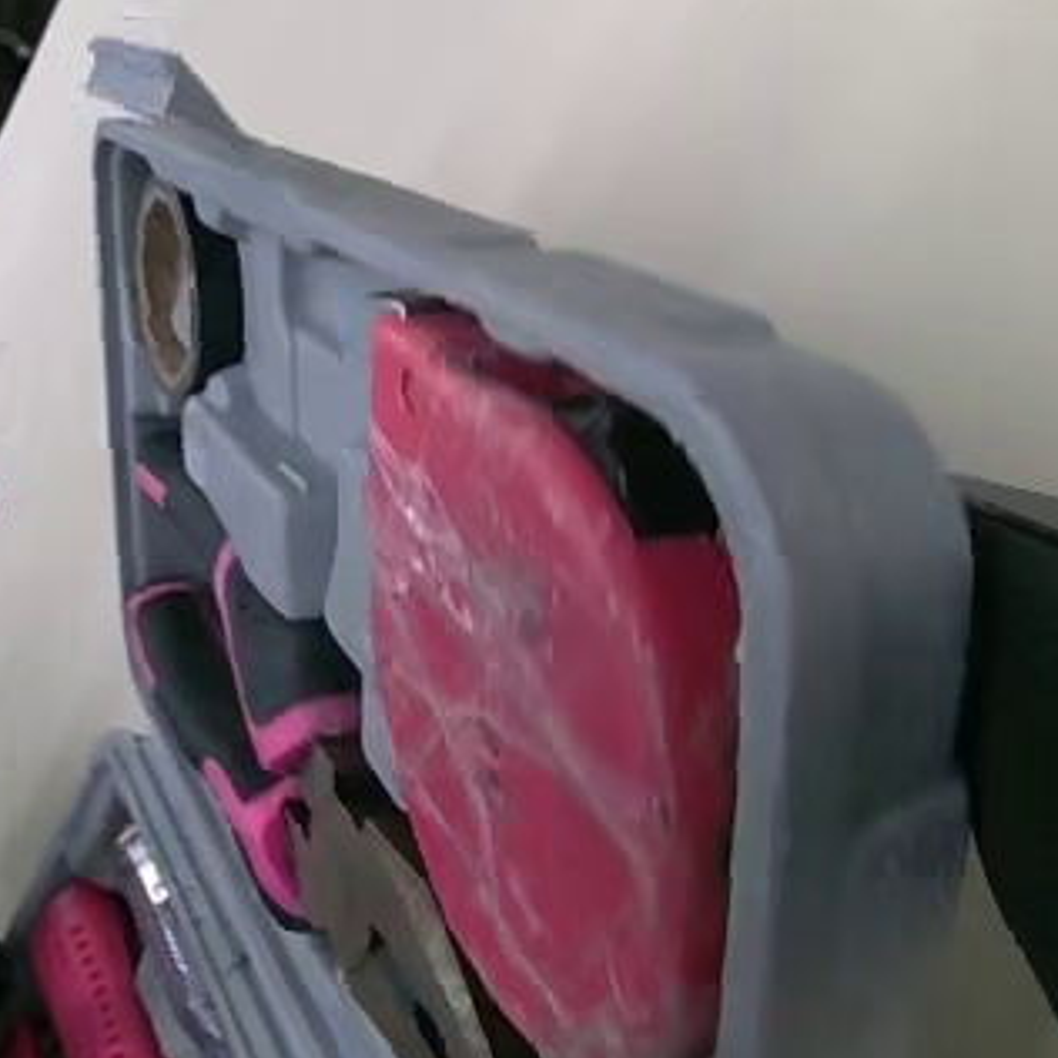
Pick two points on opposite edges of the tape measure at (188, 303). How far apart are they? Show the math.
Physical size ≈ 2.5 cm
Edge pixels: (182, 200), (194, 388)
Size in pixels = √((194 − 182)² + (388 − 200)²) = 188 px
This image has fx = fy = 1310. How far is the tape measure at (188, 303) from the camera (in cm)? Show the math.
Depth = focal length × physical size / size in pixels = 1310 × 2.5 / 188 = 17.4 cm
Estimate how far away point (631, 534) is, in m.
0.077
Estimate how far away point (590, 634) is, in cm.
8.0
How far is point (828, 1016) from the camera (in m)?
0.079
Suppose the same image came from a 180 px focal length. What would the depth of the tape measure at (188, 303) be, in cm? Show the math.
Depth = focal length × physical size / size in pixels = 180 × 2.5 / 188 = 2.4 cm
